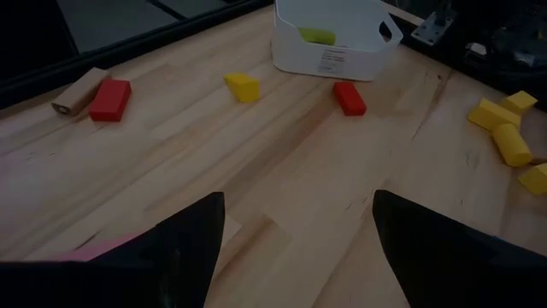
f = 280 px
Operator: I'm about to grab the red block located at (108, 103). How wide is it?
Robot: about 35 millimetres
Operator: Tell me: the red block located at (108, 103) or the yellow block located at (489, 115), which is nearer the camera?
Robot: the red block
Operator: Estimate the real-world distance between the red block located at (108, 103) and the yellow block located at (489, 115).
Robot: about 539 millimetres
